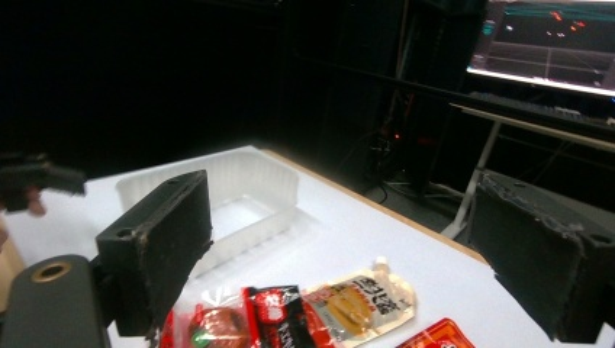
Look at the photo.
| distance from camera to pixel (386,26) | 1.5 m |
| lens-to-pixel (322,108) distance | 1.7 m |
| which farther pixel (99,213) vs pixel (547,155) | Pixel (547,155) |
